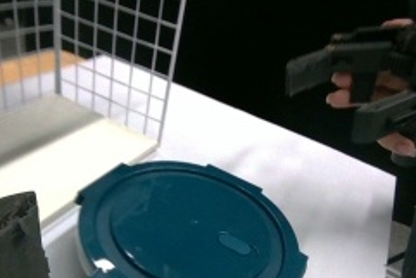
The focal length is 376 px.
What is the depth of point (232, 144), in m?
0.49
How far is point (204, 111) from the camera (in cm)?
54.7
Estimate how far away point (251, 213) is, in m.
0.27
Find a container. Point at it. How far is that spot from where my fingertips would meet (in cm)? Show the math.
Where the fingertips would meet: at (220, 220), depth ≈ 11.4 cm
Container: at (189, 239), depth ≈ 23.6 cm
Forward = object depth - fingertip depth = 23.6 - 11.4 = 12.2 cm
Right of the fingertips ≈ -0.9 cm
Down from the fingertips ≈ 2.0 cm
Total distance = √(forward² + right² + down²) = √(12.2² + (-0.9)² + 2.0²) = 12.4 cm
